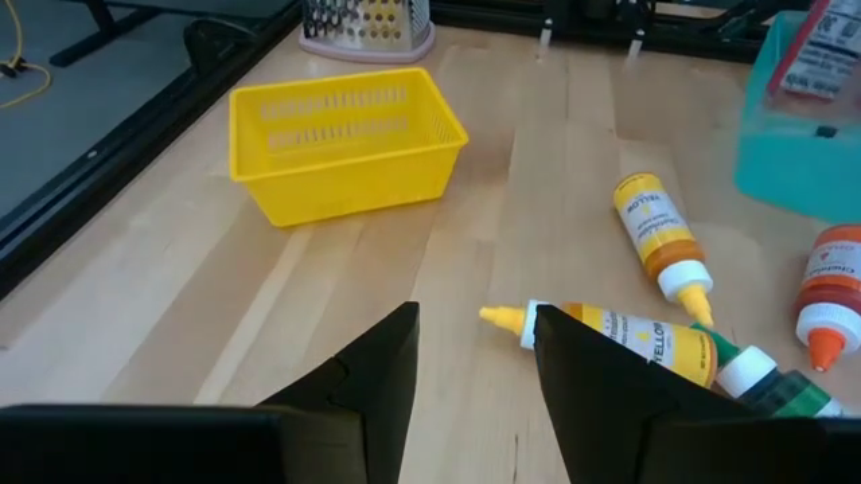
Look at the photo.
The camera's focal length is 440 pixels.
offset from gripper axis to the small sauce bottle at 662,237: right by 13.3 cm and down by 3.3 cm
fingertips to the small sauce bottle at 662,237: 21.4 cm
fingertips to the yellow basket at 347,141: 29.5 cm
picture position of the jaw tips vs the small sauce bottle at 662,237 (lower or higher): lower
